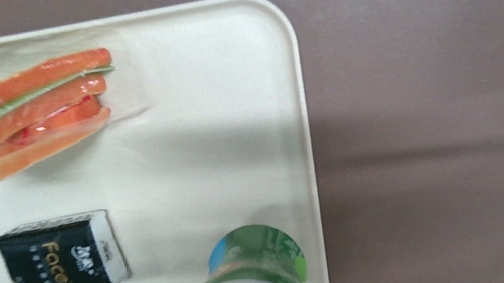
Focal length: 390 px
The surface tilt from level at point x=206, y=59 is 0°.
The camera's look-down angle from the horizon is 77°.
